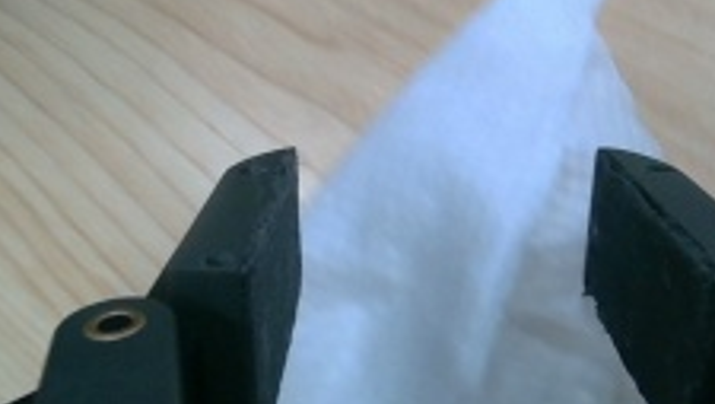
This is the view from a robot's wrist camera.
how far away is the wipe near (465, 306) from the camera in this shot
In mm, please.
roughly 128 millimeters

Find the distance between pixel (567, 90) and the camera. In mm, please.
roughly 150 millimeters

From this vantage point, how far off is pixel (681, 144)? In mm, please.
roughly 142 millimeters

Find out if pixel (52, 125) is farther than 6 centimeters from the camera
yes

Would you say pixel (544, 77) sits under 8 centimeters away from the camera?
no

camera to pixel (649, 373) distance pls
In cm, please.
roughly 8.0 centimeters

